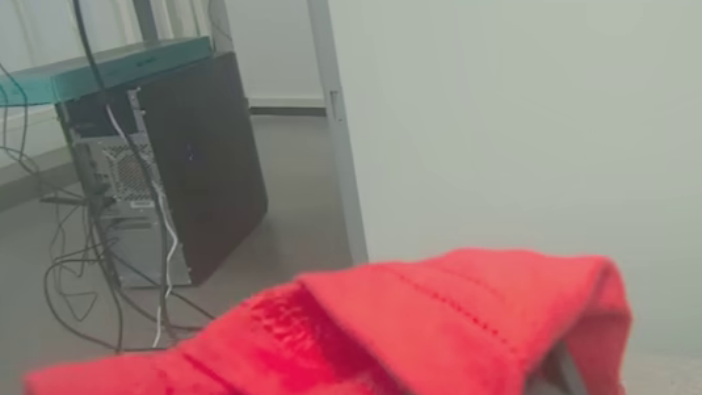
**Question:** Along the viewing direction, how far away is the spot at <61, 327>, in m? Round it. Answer in JSON.
**Answer:** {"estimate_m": 1.6}

**Question:** Tell me whether the spot at <196, 311> is closer to the camera than the spot at <470, 68>. Answer in JSON.
**Answer:** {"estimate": false}

**Question:** Which one is deeper in the image, the spot at <59, 349> or the spot at <204, 20>? Answer in JSON.
**Answer:** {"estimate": "spot at <204, 20>"}

**Question:** Assess if the spot at <21, 32> is at a larger distance from the camera than the spot at <100, 305>. Answer in JSON.
**Answer:** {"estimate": true}

